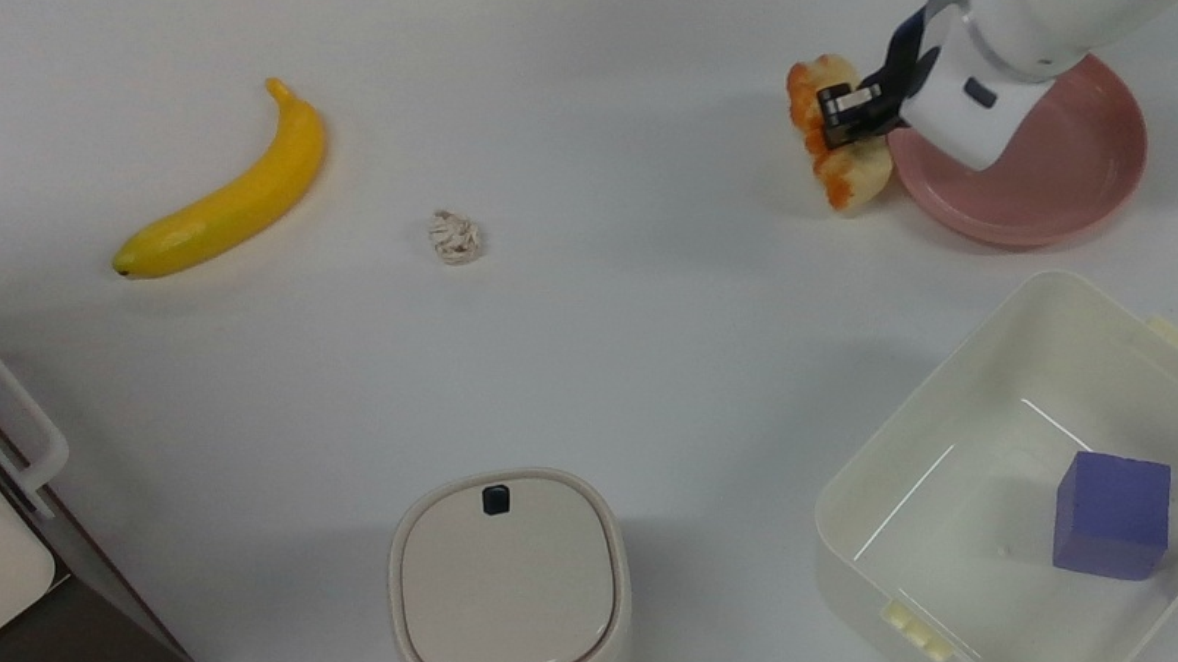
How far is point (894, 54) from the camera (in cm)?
82.6
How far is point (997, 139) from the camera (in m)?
0.766
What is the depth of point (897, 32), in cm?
83.2
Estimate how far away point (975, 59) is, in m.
0.754
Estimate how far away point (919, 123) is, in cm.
75.9
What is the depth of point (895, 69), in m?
0.828
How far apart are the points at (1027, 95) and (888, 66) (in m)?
0.105
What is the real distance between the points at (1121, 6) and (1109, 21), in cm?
1.4
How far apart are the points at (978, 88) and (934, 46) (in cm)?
3.6
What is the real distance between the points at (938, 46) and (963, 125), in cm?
4.8
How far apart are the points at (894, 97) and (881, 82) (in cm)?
1.4
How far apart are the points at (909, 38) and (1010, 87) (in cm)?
8.5
